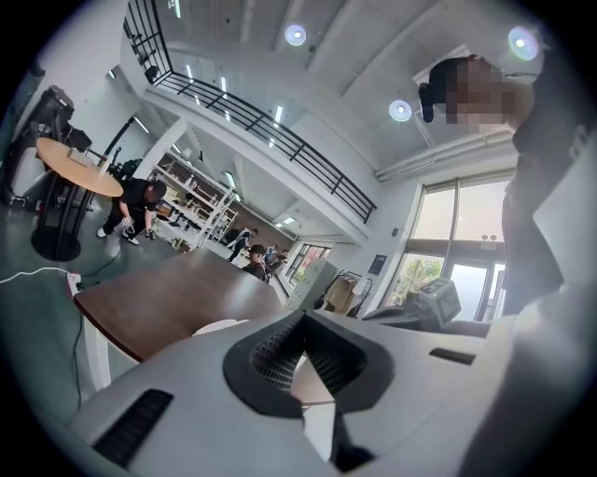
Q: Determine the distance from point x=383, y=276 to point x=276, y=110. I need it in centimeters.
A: 657.3 centimeters
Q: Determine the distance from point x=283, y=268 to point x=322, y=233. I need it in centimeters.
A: 246.5 centimeters
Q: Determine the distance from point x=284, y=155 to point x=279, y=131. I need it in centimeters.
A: 61.8 centimeters
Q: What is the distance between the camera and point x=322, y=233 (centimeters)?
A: 527.1 centimeters
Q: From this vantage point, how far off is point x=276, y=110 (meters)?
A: 4.298 meters
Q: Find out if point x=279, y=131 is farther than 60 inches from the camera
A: yes
